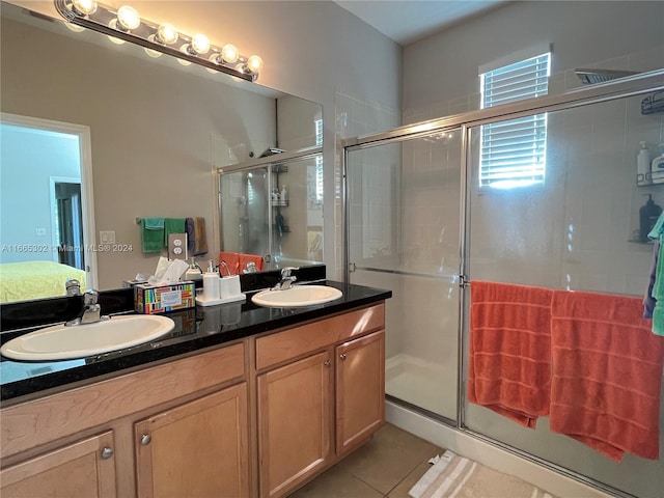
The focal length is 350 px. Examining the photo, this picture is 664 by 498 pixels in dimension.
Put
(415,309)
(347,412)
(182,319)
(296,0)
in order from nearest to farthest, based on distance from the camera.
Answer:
(182,319) < (347,412) < (296,0) < (415,309)

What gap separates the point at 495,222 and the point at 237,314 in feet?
6.16

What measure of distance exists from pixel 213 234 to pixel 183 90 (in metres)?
0.68

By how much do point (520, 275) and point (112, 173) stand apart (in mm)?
2393

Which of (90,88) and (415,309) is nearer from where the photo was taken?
(90,88)

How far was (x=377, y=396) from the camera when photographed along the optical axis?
190cm

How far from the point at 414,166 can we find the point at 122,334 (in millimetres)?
2245

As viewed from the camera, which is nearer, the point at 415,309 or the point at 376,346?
the point at 376,346

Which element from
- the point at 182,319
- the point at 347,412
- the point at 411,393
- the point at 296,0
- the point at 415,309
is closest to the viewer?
the point at 182,319

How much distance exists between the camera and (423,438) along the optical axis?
206 cm

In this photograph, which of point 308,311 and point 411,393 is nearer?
point 308,311

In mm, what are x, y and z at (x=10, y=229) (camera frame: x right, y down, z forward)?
(-1078, -64, 1190)

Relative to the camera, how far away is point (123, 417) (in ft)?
3.35

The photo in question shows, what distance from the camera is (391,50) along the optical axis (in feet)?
9.11

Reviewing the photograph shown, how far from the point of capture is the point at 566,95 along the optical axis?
1.54 m

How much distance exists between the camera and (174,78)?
1.60 m

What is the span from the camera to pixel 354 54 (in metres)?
2.44

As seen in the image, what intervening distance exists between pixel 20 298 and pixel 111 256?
0.31 m

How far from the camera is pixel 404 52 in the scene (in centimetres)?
287

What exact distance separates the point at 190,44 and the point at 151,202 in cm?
74

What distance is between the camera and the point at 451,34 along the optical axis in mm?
2604

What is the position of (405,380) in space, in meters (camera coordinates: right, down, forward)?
(0.54, 0.97, 2.62)

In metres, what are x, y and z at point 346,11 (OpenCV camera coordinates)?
(0.09, -1.57, 2.34)
